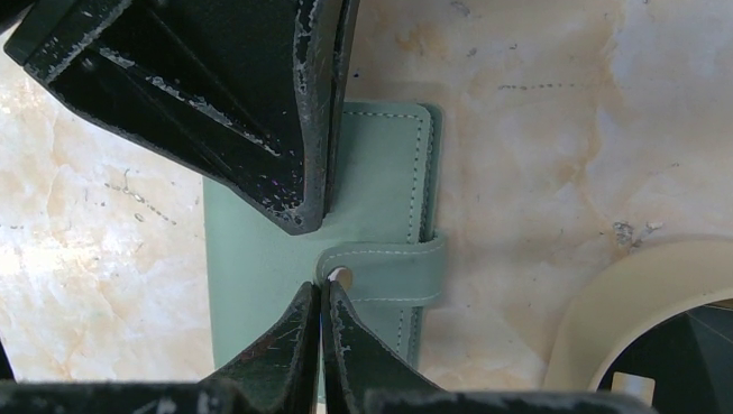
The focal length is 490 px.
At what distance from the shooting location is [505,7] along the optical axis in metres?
0.145

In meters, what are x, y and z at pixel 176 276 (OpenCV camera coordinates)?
(-0.076, 0.028, 0.189)

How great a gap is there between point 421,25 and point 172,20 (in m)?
0.079

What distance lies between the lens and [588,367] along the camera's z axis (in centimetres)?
12.8

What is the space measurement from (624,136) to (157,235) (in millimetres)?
166

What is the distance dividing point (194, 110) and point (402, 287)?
0.082 m

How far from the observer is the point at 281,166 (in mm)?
123

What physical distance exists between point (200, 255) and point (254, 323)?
1.38 inches

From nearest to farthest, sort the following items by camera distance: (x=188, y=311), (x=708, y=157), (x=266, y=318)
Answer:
(x=708, y=157) → (x=266, y=318) → (x=188, y=311)

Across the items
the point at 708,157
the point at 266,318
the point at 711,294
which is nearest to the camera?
the point at 711,294

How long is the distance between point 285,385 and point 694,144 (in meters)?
0.139

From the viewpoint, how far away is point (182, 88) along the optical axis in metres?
0.102

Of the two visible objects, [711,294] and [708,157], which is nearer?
[711,294]

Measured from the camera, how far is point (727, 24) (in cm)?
13.8

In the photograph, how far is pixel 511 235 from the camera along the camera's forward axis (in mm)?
163

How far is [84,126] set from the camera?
0.177m

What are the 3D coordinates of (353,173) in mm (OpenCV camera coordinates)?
(-4, -10, 150)

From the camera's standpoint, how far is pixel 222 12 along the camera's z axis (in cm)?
9.2

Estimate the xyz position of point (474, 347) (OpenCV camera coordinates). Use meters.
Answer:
(0.039, 0.051, 0.176)

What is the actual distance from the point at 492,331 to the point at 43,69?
0.153 metres

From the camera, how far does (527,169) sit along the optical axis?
15.7 cm

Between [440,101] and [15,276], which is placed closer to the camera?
[440,101]

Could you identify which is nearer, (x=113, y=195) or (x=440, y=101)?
(x=440, y=101)
